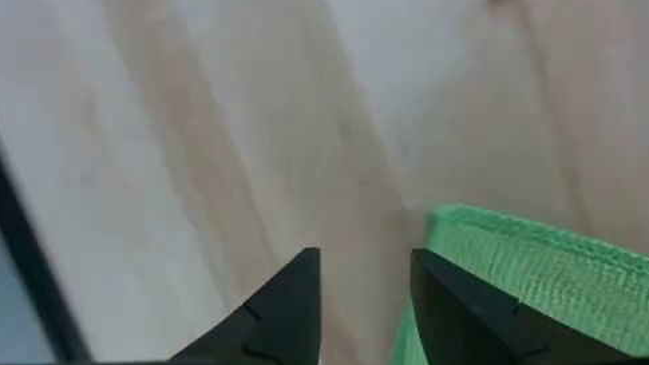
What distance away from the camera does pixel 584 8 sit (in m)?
0.102

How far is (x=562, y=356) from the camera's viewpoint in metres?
0.058

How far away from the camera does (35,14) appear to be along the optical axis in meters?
0.155

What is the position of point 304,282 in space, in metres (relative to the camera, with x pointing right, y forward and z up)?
(-0.004, 0.083, -0.019)

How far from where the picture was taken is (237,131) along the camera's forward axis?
137mm

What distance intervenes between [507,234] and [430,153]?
0.029 metres

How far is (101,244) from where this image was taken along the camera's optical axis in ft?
0.535

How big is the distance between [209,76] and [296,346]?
98 mm

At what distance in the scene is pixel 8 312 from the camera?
0.187 m

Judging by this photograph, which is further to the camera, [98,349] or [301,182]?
[98,349]

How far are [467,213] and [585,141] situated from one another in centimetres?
3.4

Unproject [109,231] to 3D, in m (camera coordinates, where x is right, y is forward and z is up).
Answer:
(-0.079, 0.161, -0.018)

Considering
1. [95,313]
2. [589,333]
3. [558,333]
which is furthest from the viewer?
[95,313]

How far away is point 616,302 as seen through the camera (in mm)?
99

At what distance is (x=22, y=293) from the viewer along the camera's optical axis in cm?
18.2

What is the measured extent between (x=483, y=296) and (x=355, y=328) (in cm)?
6.6

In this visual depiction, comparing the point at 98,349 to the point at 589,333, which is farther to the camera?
the point at 98,349

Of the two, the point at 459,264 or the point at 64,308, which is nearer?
the point at 459,264

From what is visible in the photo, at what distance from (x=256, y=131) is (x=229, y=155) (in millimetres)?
12

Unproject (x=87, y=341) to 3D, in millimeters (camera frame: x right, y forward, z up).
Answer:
(-95, 174, -64)

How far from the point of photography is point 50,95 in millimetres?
159

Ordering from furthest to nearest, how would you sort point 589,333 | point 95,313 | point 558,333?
1. point 95,313
2. point 589,333
3. point 558,333

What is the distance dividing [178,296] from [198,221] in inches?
1.20
